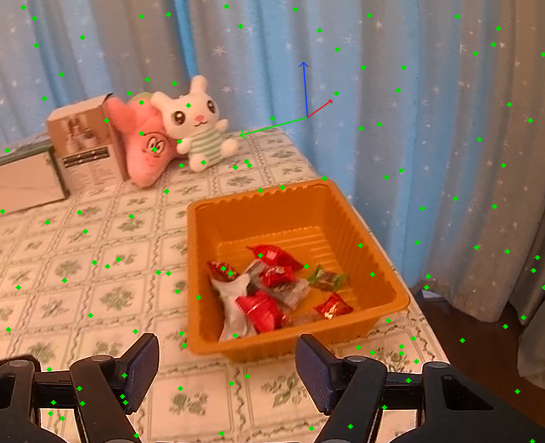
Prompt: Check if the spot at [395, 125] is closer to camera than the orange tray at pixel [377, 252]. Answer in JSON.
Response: {"result": false}

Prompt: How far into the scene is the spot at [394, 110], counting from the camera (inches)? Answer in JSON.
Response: {"result_in": 35.8}

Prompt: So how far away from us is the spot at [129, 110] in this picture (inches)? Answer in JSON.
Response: {"result_in": 28.4}

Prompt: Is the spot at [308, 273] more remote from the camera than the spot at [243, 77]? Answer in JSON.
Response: {"result": false}

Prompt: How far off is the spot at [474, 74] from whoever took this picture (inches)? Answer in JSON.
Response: {"result_in": 34.2}

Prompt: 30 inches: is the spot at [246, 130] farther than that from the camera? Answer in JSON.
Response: {"result": true}

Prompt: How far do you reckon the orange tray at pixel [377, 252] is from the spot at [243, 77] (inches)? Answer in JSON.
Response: {"result_in": 25.3}

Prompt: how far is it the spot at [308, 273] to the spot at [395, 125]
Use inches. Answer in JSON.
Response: {"result_in": 24.6}

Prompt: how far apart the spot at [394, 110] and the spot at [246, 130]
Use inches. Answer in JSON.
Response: {"result_in": 15.3}

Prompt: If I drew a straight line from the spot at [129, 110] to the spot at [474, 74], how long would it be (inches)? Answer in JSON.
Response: {"result_in": 35.1}

